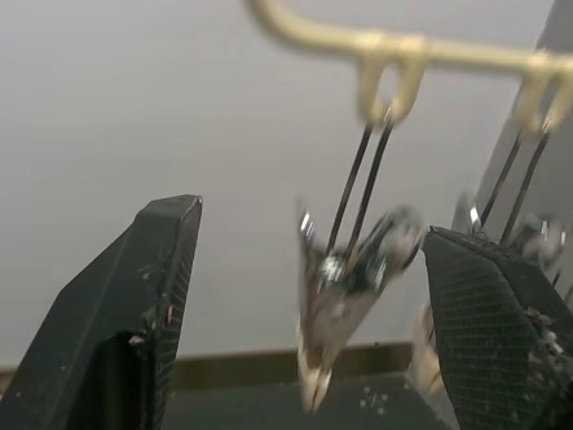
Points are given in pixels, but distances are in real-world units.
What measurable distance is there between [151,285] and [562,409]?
55 millimetres

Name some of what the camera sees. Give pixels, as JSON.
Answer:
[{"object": "end clip", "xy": [347, 285]}]

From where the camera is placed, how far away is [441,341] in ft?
0.312

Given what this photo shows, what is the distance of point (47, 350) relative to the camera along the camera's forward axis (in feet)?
0.210

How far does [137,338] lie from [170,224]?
2.3cm

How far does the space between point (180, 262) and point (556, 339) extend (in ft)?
0.177

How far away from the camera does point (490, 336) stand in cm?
7.8

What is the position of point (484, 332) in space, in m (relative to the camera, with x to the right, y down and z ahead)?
(0.030, 0.018, 0.079)

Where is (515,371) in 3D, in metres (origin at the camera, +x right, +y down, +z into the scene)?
(0.031, 0.021, 0.071)

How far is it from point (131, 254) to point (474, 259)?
56 mm

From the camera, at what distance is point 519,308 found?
7.4 centimetres

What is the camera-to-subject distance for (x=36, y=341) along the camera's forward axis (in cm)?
6.5

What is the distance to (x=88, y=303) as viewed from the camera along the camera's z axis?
6.8cm

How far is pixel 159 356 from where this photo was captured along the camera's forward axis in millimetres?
67

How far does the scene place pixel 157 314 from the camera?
0.066 m
